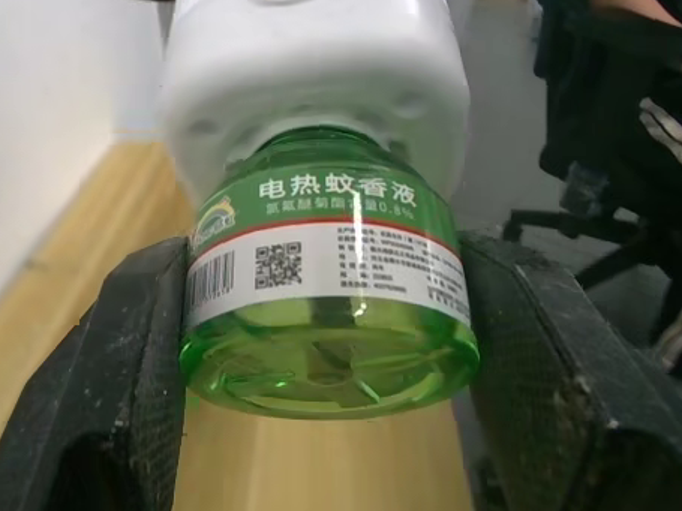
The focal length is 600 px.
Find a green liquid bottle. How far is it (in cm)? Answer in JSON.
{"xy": [326, 295], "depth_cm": 6.7}
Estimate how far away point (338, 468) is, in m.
0.305
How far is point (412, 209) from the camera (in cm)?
7.6
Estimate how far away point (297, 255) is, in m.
0.070
